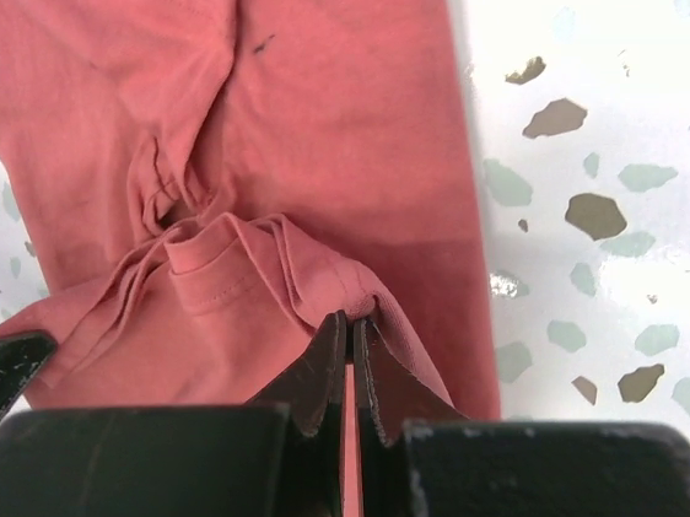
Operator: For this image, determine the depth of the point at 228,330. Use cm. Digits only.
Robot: 20.0
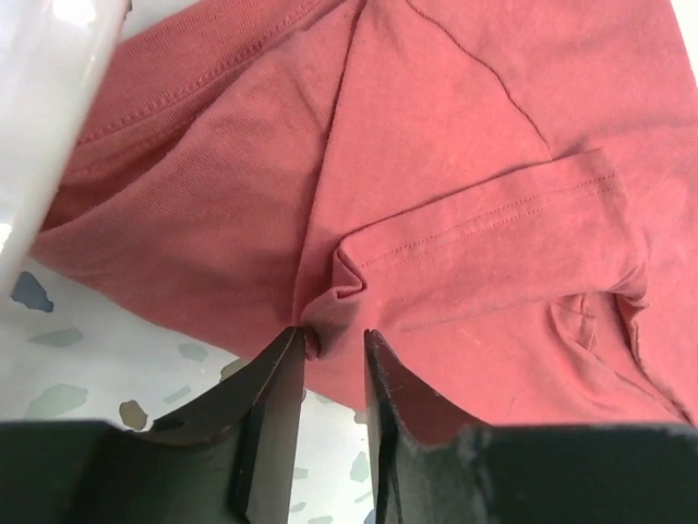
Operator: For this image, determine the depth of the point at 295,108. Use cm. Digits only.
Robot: 14.3
